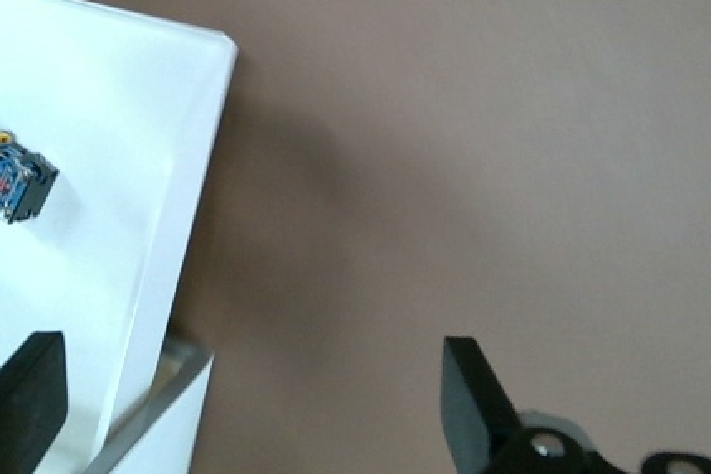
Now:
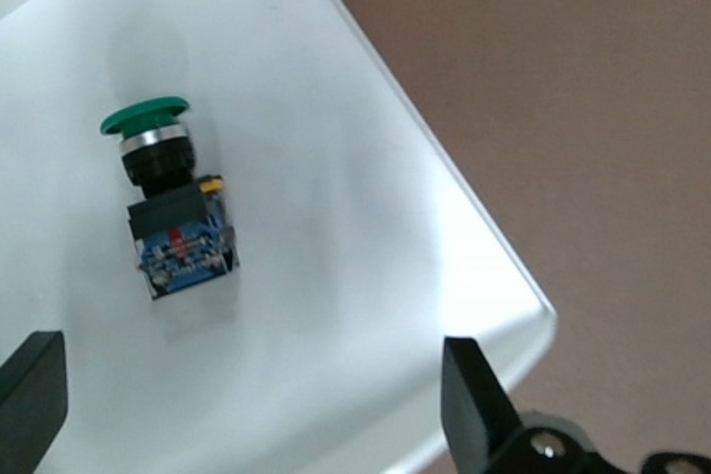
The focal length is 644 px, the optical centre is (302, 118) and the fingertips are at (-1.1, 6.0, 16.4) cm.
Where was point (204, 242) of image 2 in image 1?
[9, 169]
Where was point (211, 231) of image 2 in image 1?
[8, 160]
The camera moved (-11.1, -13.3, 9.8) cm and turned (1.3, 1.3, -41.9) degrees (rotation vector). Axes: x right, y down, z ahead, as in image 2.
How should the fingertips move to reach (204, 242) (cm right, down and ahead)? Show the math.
In image 1: (9, 169)
Lens distortion: small
Corrected for the turn = (9, 169) rotated by (-1.3, -1.3, 41.9) degrees = (29, -33)
Parallax in y = -33 - 242 = -275 px
Pixels from centre = -33 - 118 = -151 px
Depth = (focal length * move down - pixels from centre * move ahead) / parallax = (644 * (-13.3) - (-151) * 9.8) / (-275) = (-8565.2 - (-1479.8)) / (-275) = -7085.4 / (-275) = 25.8 cm
Right of the camera = (x - centre x) * depth / focal length = (204 - 302) * 25.8 / 644 = -3.9 cm
Down from the camera = (y - centre y) * depth / focal length = (242 - 118) * 25.8 / 644 = 5.0 cm
From the fingertips = (right, down, depth) - fingertips = (-3.9, 5.0, 25.8) - (-1.1, 6.0, 16.4) = (-2.8, -1.0, 9.4) cm
Would closing now pinch that exact spot? no
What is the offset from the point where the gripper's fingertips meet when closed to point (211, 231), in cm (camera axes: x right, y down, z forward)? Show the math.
In image 1: (8, 160)
Lens distortion: small
Corrected for the turn = (8, 160) rotated by (-1.3, -1.3, 41.9) degrees = (35, -40)
Parallax in y = -40 - 231 = -271 px
Pixels from centre = -40 - 118 = -158 px
Depth = (focal length * move down - pixels from centre * move ahead) / parallax = (644 * (-13.3) - (-158) * 9.8) / (-271) = (-8565.2 - (-1548.4)) / (-271) = -7016.8 / (-271) = 25.9 cm
Right of the camera = (x - centre x) * depth / focal length = (211 - 302) * 25.9 / 644 = -3.7 cm
Down from the camera = (y - centre y) * depth / focal length = (231 - 118) * 25.9 / 644 = 4.5 cm
From the fingertips = (right, down, depth) - fingertips = (-3.7, 4.5, 25.9) - (-1.1, 6.0, 16.4) = (-2.6, -1.5, 9.5) cm
Would closing now pinch that exact spot? no
